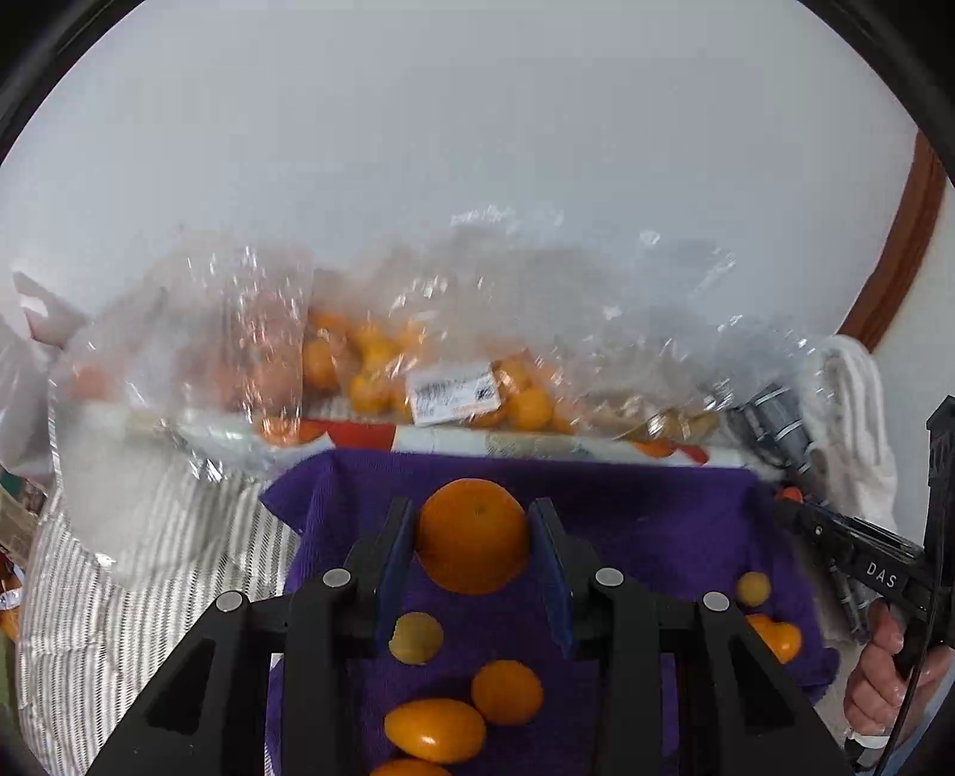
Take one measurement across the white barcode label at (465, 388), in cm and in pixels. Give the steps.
Actual size ~ 5.7 cm
Edge pixels: (410, 400), (495, 382)
Apparent size = sqrt((495 - 410)**2 + (400 - 382)**2) = 87 px
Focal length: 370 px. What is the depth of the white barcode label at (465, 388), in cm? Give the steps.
Depth = focal length * actual size / apparent size = 370 * 5.7 / 87 = 24.2 cm
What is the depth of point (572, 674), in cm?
14.8
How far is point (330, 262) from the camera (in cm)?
24.5
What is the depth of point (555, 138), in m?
0.20
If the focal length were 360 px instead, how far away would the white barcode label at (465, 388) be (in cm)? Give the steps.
Depth = focal length * actual size / apparent size = 360 * 5.7 / 87 = 23.6 cm
